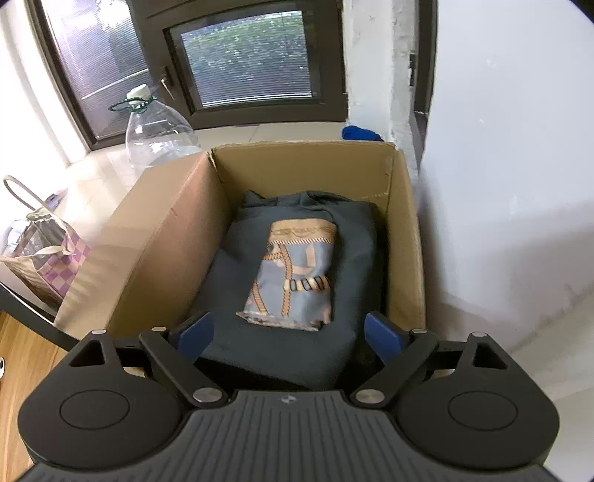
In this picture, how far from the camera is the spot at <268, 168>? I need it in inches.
16.1 inches
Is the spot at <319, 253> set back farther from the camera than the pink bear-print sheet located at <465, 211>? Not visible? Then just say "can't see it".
can't see it
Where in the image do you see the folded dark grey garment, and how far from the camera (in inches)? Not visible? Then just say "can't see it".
<229, 260>, 16.3 inches
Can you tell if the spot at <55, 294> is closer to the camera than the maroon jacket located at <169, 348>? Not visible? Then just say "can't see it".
can't see it
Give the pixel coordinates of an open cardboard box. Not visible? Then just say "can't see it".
<297, 163>
